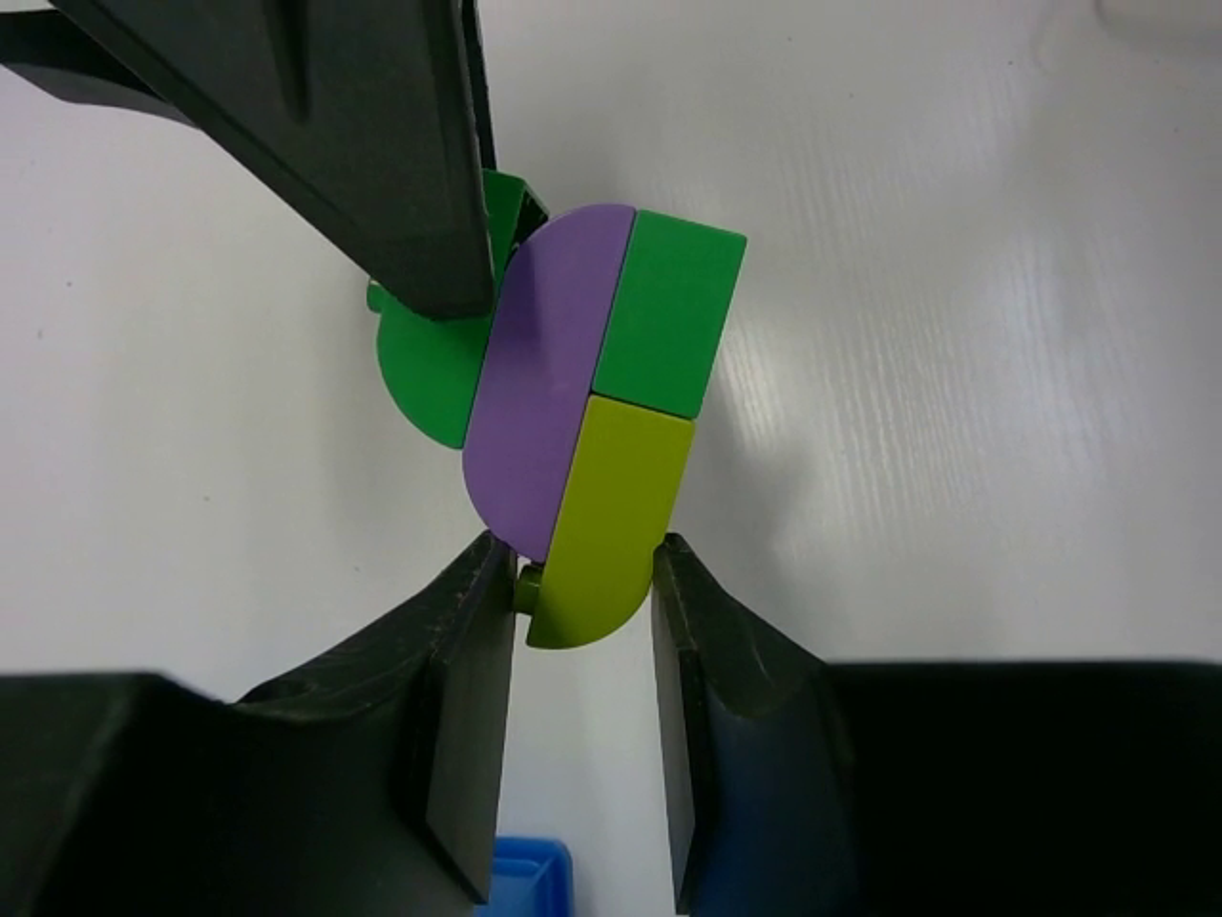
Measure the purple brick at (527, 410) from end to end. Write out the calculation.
Physical span ~ 5.8 cm
Edge pixels: (496, 533), (579, 209)
Span in pixels = sqrt((579 - 496)**2 + (533 - 209)**2) = 334 px
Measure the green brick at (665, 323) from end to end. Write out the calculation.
Physical span ~ 3.2 cm
Edge pixels: (643, 406), (693, 224)
Span in pixels = sqrt((693 - 643)**2 + (406 - 224)**2) = 189 px
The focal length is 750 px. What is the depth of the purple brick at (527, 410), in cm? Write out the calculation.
Depth = focal length * physical span / span in pixels = 750 * 5.8 / 334 = 13.0 cm
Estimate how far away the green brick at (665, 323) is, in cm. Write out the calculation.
Depth = focal length * physical span / span in pixels = 750 * 3.2 / 189 = 12.7 cm
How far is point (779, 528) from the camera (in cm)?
28.4
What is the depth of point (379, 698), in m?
0.069
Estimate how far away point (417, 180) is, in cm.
10.2
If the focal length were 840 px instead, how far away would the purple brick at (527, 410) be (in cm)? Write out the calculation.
Depth = focal length * physical span / span in pixels = 840 * 5.8 / 334 = 14.6 cm
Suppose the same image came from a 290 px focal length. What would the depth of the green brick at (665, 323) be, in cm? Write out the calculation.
Depth = focal length * physical span / span in pixels = 290 * 3.2 / 189 = 4.9 cm
